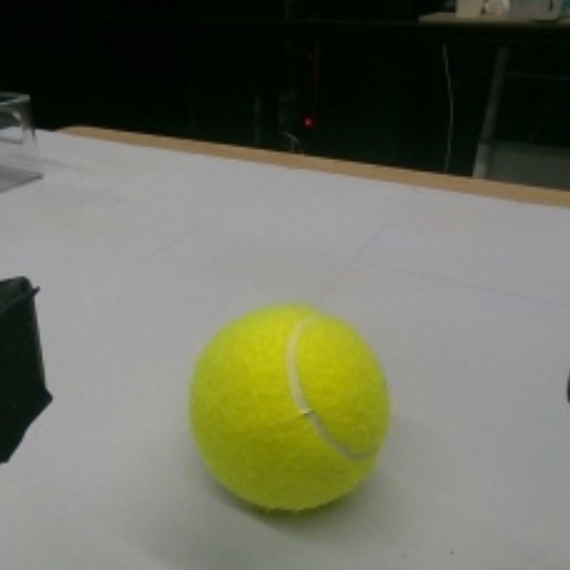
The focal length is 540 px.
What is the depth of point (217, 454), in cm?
16.2
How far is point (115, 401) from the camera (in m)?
0.233
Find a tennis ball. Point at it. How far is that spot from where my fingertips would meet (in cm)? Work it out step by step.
Where the fingertips would meet: at (303, 312), depth ≈ 11.2 cm
Tennis ball: at (289, 409), depth ≈ 15.1 cm
Forward = object depth - fingertip depth = 15.1 - 11.2 = 3.9 cm
Right of the fingertips ≈ -0.1 cm
Down from the fingertips ≈ 2.9 cm
Straight-line distance = √(forward² + right² + down²) = √(3.9² + (-0.1)² + 2.9²) = 4.9 cm
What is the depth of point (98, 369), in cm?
25.3
